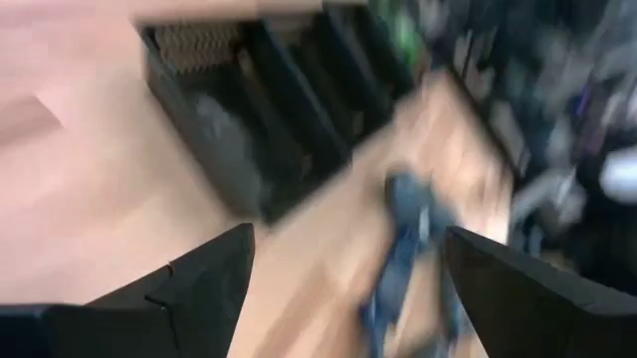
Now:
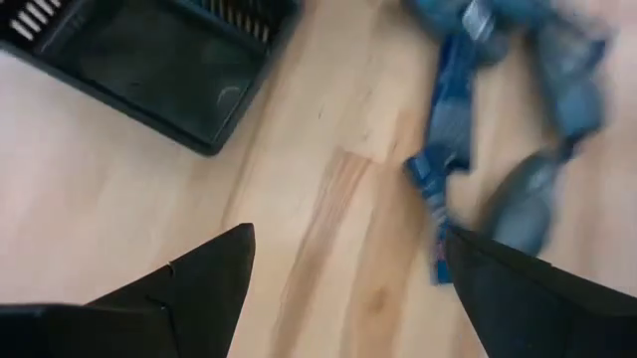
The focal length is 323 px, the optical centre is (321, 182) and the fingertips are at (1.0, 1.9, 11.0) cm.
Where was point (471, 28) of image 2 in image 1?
[421, 225]
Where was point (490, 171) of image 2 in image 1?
[403, 338]
